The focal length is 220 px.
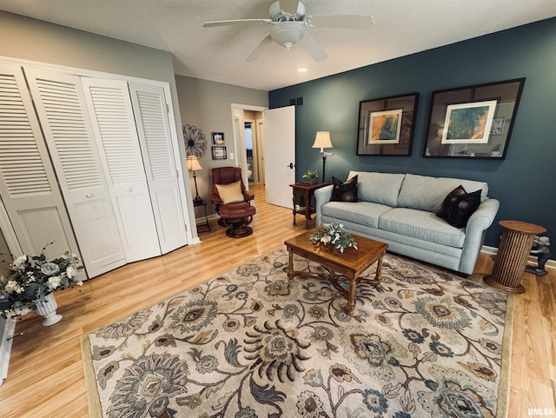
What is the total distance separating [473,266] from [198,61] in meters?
4.11

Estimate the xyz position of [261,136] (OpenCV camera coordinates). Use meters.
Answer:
(-0.56, -2.41, 7.21)

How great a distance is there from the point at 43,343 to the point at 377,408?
2398 millimetres

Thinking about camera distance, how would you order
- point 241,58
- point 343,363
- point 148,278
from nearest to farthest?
point 343,363 → point 148,278 → point 241,58

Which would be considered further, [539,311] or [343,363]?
[539,311]

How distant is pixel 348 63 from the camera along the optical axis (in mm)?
3273

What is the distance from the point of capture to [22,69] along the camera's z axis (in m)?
1.91

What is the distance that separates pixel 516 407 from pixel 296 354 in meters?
1.20

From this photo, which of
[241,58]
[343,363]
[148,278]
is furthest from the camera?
[241,58]

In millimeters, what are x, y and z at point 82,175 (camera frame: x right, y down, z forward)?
(-2055, -346, 2295)

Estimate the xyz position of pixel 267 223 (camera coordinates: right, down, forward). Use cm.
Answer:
(-20, 28, 408)

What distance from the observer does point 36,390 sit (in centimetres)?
135

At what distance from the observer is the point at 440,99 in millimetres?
2830

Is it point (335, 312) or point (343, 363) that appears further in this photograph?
point (335, 312)

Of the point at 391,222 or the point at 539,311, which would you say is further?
the point at 391,222

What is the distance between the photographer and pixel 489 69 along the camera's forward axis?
98.4 inches

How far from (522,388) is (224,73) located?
4601 millimetres

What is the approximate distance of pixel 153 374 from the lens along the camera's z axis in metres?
1.41

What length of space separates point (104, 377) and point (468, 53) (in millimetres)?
4609

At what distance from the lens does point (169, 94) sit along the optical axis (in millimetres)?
2787

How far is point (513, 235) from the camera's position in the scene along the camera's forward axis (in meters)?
2.06

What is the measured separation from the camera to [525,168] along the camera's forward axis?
2436 mm

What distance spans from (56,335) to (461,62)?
4.96 metres
